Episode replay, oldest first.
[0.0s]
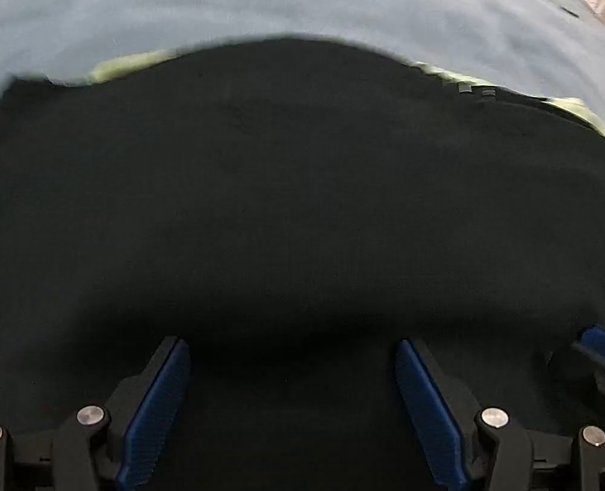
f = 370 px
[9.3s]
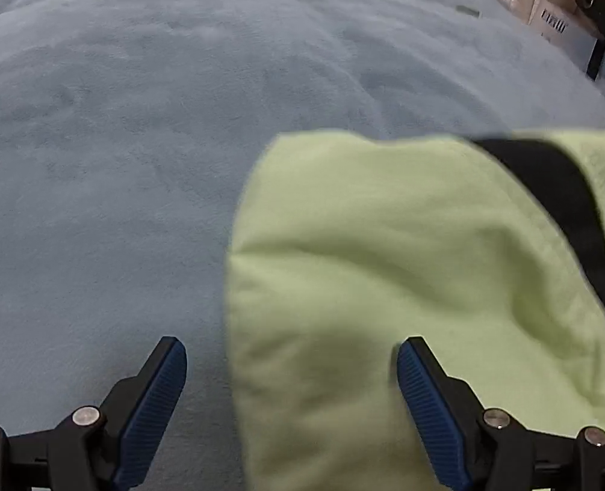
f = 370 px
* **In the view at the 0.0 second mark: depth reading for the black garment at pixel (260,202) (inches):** 5
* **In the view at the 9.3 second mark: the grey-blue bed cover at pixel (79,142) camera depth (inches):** 8
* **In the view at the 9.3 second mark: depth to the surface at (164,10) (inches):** 12
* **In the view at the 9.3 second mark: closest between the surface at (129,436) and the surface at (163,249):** surface at (129,436)
